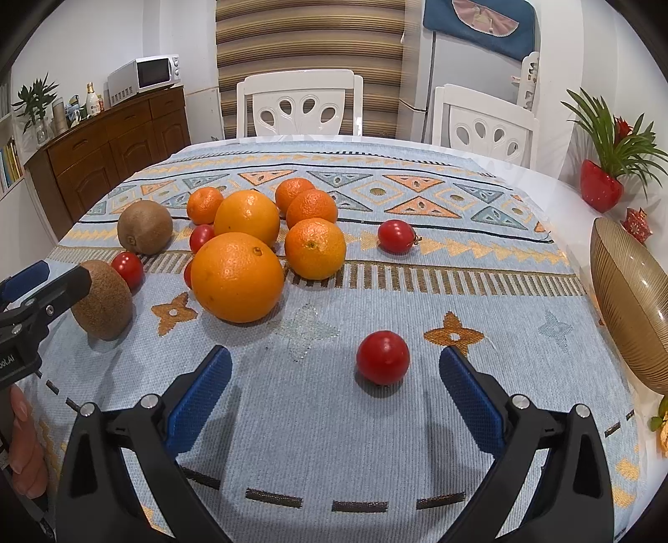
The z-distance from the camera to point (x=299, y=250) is 172 millimeters.
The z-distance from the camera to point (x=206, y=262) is 131 millimeters.
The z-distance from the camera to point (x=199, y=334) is 152 millimeters.
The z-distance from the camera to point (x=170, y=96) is 1107 millimeters.
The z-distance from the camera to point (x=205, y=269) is 130 millimeters.
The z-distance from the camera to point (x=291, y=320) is 164 millimeters.
